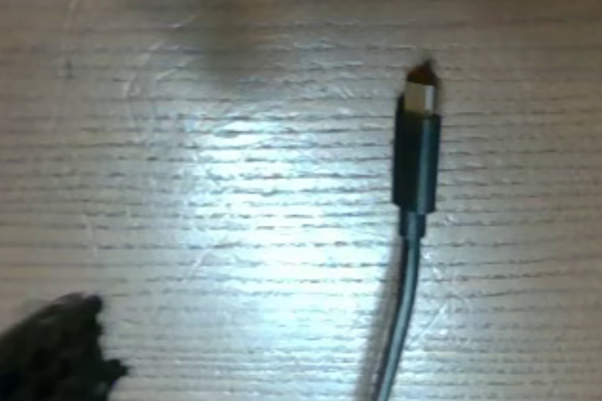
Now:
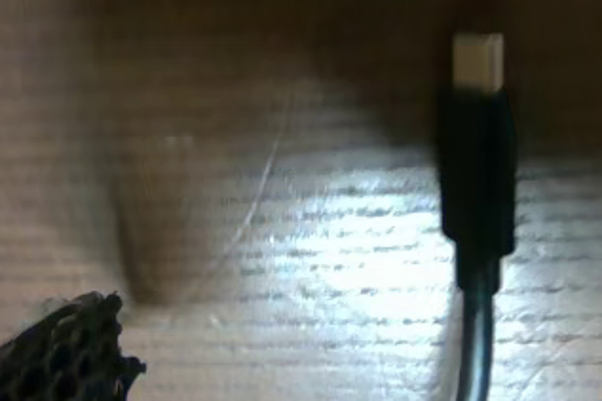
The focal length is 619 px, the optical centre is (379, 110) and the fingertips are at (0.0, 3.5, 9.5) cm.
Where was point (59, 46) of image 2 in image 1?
[159, 70]
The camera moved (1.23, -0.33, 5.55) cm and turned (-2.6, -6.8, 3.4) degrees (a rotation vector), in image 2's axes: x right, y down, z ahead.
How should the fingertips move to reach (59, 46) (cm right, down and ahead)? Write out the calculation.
Match in image 1: (159, 70)
Lens distortion: small
Corrected for the turn = (159, 70) rotated by (2.6, 6.8, -3.4) degrees = (235, 54)
Parallax in x = 235 - 59 = 176 px
Pixels from centre = 235 - 379 = -144 px
Depth = (focal length × move right - pixels from centre × move ahead) / parallax = (619 × 1.23 - (-144) × 5.55) / 176 = (761.37 - (-799.2)) / 176 = 1560.57 / 176 = 8.9 cm
Right of the camera = (x - centre x) × depth / focal length = (59 - 379) × 8.9 / 619 = -4.6 cm
Down from the camera = (y - centre y) × depth / focal length = (46 - 110) × 8.9 / 619 = -0.9 cm
From the fingertips = (right, down, depth) - fingertips = (-4.6, -0.9, 8.9) - (0.0, 3.5, 9.5) = (-4.6, -4.4, -0.6) cm
Between the fingers? no
